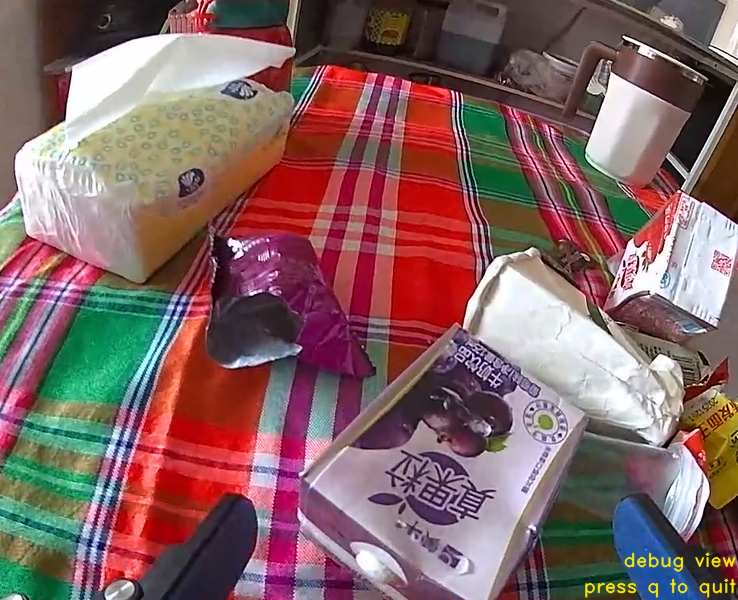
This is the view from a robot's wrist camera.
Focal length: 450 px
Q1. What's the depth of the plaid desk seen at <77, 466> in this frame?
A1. roughly 11.8cm

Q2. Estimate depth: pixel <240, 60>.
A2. roughly 22.0cm

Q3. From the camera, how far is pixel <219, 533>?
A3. roughly 8.3cm

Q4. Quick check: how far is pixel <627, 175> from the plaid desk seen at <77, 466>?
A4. roughly 44.8cm

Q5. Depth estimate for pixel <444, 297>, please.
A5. roughly 20.0cm

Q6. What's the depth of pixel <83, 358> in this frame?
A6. roughly 15.2cm

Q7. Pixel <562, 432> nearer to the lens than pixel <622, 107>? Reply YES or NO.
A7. YES

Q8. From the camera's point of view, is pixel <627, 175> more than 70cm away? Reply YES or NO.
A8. NO

